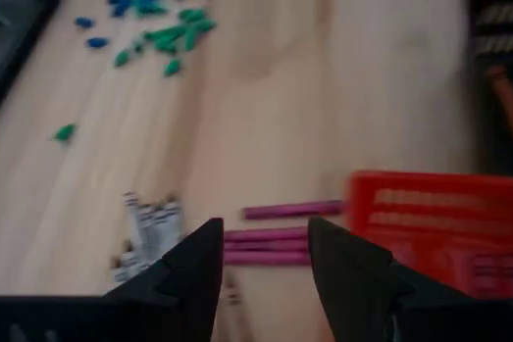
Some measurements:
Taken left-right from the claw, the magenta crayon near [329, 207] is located 0.052 m to the right.
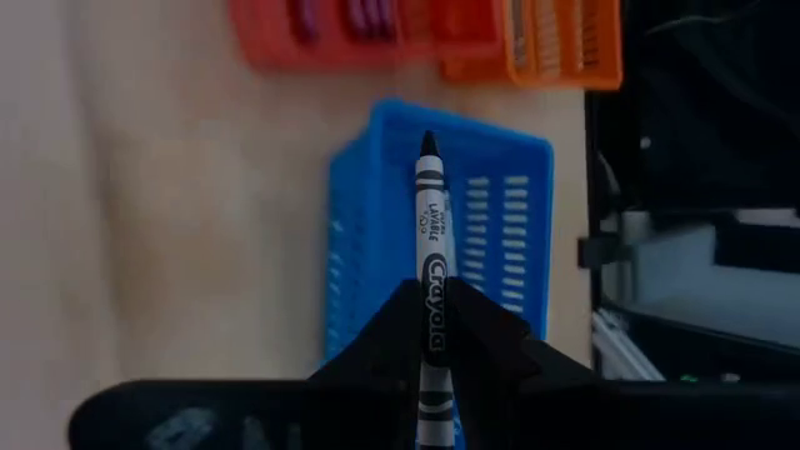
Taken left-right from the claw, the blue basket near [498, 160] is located 0.042 m to the right.
